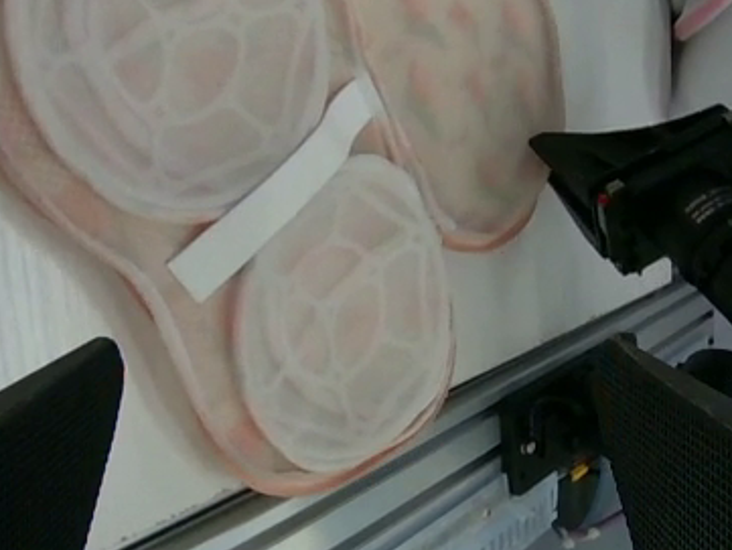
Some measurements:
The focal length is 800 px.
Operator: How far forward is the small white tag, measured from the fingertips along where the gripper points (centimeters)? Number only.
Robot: 13.9
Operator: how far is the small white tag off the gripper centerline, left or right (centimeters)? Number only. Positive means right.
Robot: -5.2
